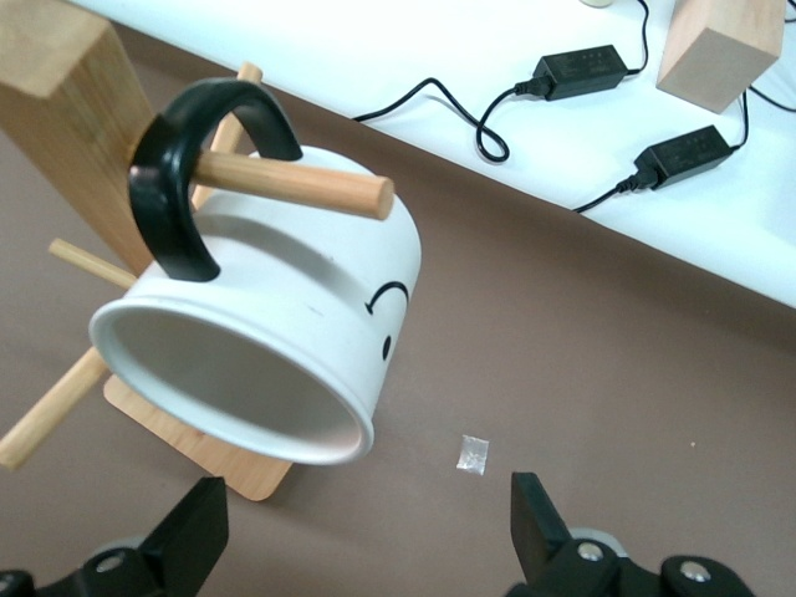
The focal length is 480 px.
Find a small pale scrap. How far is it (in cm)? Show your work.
Pixel: (474, 448)
Edge pixels: (470, 471), (476, 438)
Apparent size = √((476 − 470)² + (471 − 438)²) = 34 px
True size ≈ 2.8 cm
Distance from the camera = focal length × true size / apparent size = 480 × 2.8 / 34 = 39.5 cm
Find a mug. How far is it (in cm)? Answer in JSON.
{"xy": [258, 328], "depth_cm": 12.6}
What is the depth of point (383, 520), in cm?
38.7
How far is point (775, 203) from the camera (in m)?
0.591
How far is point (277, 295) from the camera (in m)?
0.133
